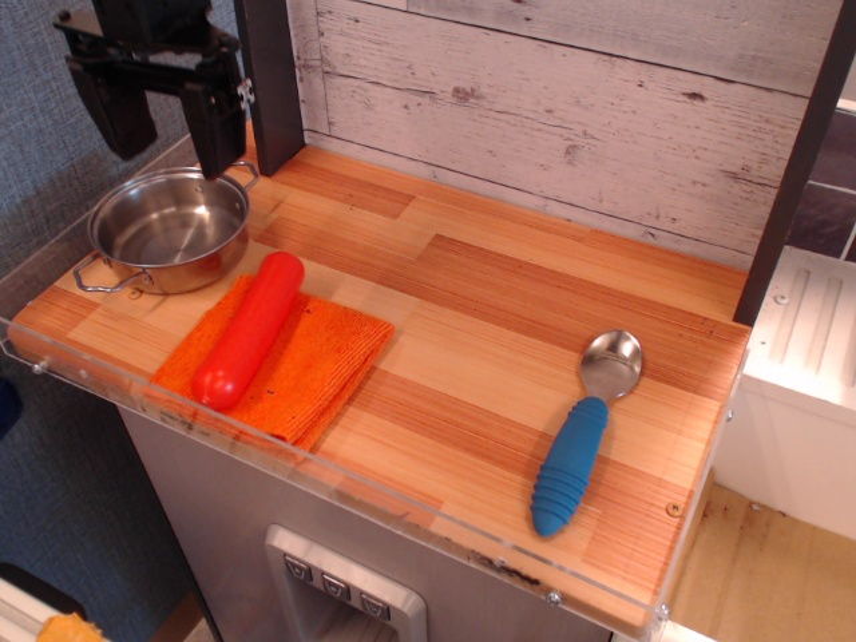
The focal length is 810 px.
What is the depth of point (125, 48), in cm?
35.9
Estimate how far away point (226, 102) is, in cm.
36.5
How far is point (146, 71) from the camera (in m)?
0.379
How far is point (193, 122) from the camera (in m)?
0.369
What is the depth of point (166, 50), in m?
0.354
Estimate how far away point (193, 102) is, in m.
0.361
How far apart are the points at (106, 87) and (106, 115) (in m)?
0.013
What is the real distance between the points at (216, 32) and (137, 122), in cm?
8.0
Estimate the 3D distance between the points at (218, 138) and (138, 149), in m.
0.070
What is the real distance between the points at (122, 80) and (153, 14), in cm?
4.7
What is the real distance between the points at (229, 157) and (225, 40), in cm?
6.0
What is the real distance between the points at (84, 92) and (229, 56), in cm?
8.6
